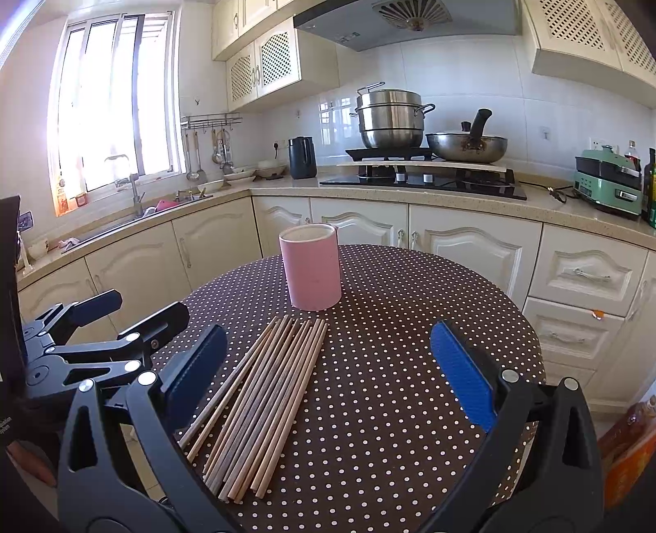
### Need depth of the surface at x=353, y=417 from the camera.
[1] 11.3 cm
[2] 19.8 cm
[2]

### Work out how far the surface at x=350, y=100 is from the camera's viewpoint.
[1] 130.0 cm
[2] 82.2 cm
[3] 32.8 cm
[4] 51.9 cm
[1]

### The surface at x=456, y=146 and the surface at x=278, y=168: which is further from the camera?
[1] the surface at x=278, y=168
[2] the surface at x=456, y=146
[1]

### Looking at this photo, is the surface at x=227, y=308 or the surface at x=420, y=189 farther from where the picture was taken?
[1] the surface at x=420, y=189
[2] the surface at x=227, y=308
[1]

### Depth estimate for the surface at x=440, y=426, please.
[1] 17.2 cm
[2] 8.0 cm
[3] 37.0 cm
[1]

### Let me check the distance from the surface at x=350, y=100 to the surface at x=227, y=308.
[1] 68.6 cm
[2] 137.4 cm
[2]

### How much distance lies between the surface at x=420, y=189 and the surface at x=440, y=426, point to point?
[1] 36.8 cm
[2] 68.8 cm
[2]

